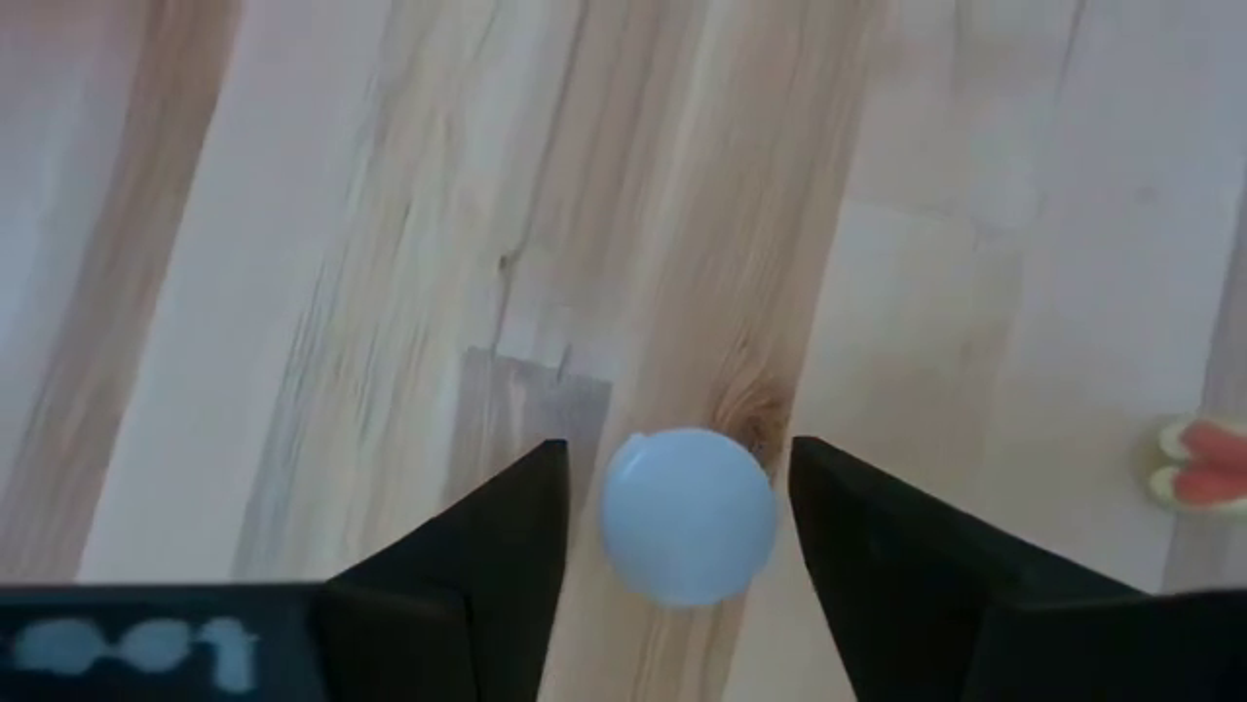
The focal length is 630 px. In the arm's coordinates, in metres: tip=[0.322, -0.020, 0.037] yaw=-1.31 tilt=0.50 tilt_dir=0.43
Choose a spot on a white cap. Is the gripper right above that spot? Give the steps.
White cap: pixel (686, 515)
Where the gripper would land: (686, 467)
Offset right in the image ≈ 0.000 m
Offset up in the image ≈ -0.006 m
Image right, in the arm's axes = (cos(yaw), sin(yaw)) = (cos(-1.31), sin(-1.31)) = (0.258, -0.966)
Image up, in the arm's axes = (-sin(yaw), cos(yaw)) = (0.966, 0.258)
Move = offset right × image right + offset up × image up = 0.000 × (0.258, -0.966) + (-0.006) × (0.966, 0.258) = (-0.006, -0.002) m
New position = tip + move = (0.322, -0.020) + (-0.006, -0.002) = (0.316, -0.022) m
Length of the move = √((-0.006)² + (-0.002)²) = 0.006 m
Lined up (within 0.02 m)? 0.006 < 0.02, so yes
